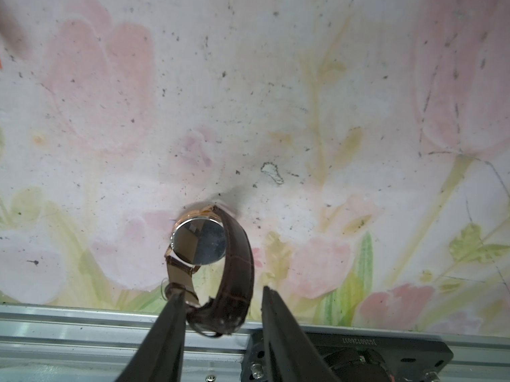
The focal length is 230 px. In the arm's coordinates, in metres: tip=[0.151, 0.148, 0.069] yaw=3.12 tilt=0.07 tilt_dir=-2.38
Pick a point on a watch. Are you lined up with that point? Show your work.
Watch: at (198, 240)
Going straight down, the gripper lands at: (219, 227)
Gap right in the image: about -0.014 m
Gap up in the image: about -0.012 m
Image right, in the arm's axes = (cos(yaw), sin(yaw)) = (cos(3.12), sin(3.12)) = (-1.000, 0.022)
Image up, in the arm's axes = (-sin(yaw), cos(yaw)) = (-0.022, -1.000)
Move = gap right * image right + gap up * image up = -0.014 * (-1.000, 0.022) + (-0.012) * (-0.022, -1.000) = (0.014, 0.012) m
New position = tip + move = (0.151, 0.148) + (0.014, 0.012) = (0.165, 0.160) m
Length of the move = sqrt(0.014^2 + 0.012^2) = 0.018 m
Lined up (within 0.02 m)? 0.018 < 0.02, so yes
